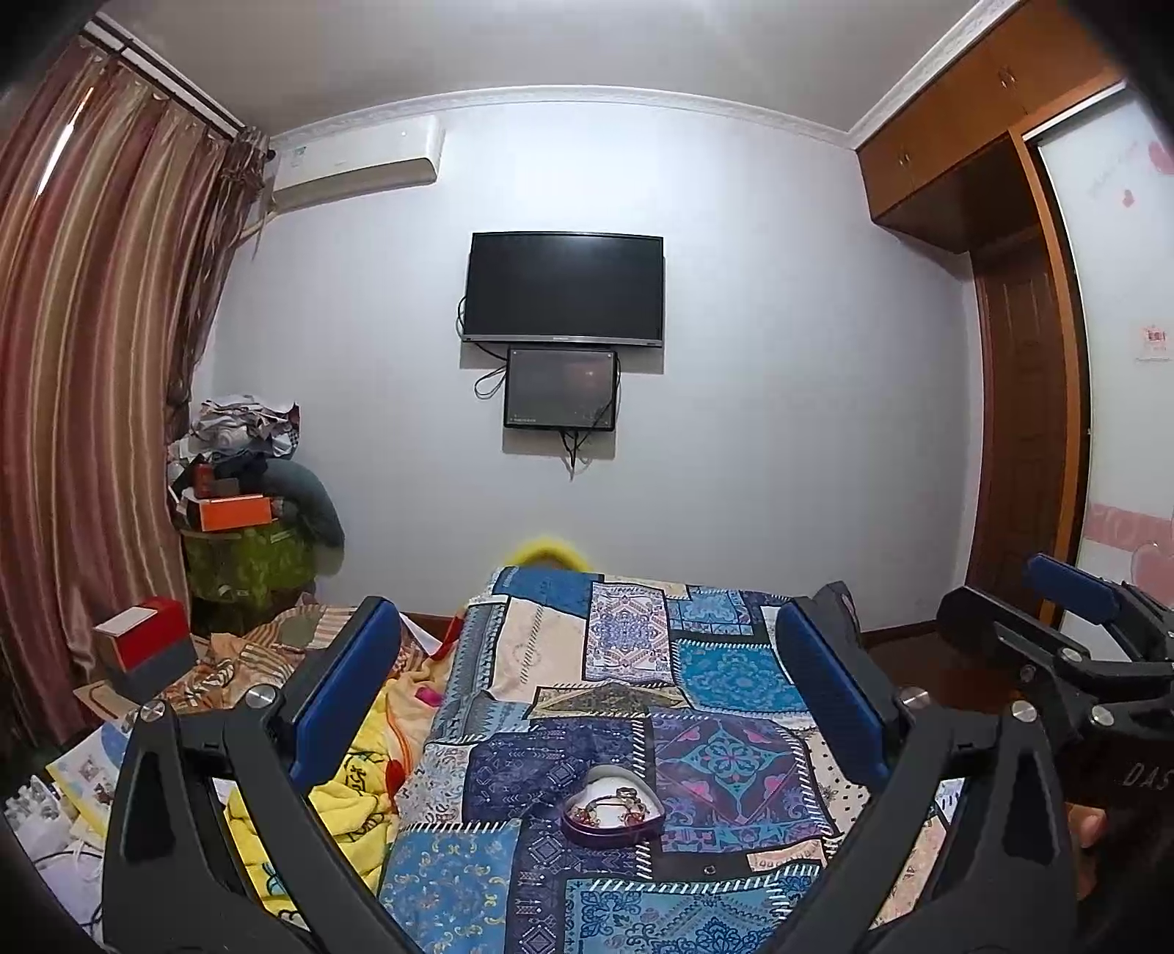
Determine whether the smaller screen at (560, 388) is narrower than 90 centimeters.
Yes

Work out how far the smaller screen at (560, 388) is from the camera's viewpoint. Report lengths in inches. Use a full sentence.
From the viewpoint of this photo, the smaller screen at (560, 388) is 61.9 inches away.

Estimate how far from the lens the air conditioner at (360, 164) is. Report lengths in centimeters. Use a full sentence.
The range from the camera to the air conditioner at (360, 164) is 139.8 centimeters.

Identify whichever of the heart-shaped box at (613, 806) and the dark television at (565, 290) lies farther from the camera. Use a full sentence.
In this photo, of the heart-shaped box at (613, 806) and the dark television at (565, 290), the more distant one is the dark television.

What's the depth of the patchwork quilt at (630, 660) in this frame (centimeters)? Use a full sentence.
The range from the camera to the patchwork quilt at (630, 660) is 80.6 centimeters.

